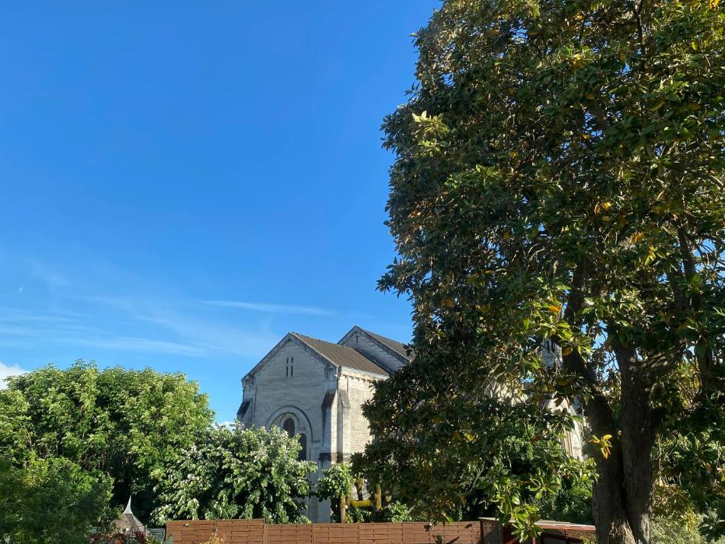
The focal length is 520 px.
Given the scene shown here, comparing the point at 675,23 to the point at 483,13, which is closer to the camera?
the point at 675,23

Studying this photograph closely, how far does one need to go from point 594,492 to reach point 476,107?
716 centimetres

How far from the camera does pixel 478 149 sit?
8.61 m

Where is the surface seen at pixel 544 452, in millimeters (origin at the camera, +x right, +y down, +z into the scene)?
(2676, 2644, 7708)

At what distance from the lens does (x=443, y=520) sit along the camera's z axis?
29.2 ft

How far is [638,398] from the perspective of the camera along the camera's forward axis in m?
9.21

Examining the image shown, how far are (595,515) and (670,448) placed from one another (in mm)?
1974

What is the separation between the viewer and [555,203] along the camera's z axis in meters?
7.46

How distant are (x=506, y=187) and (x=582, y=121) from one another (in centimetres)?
228

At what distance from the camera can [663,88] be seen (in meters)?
6.96

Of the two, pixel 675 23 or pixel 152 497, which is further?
pixel 152 497

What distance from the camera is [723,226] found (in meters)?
7.96

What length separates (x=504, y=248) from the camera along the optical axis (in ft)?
31.2

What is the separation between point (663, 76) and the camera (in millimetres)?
7864

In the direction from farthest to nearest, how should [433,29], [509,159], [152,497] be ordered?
1. [152,497]
2. [433,29]
3. [509,159]

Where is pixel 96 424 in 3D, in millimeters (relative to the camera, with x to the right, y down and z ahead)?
(-14794, 8461, 28904)

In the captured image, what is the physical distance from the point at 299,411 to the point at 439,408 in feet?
93.3

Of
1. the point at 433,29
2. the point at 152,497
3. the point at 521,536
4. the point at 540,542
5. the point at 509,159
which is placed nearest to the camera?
the point at 521,536

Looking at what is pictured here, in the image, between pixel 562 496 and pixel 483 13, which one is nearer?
pixel 483 13

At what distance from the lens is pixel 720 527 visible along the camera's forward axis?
6.99 metres

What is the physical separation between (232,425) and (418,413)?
2007cm

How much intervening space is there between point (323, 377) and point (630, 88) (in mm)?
30829

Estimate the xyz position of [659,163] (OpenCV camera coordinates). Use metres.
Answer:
(4.21, -1.54, 7.39)
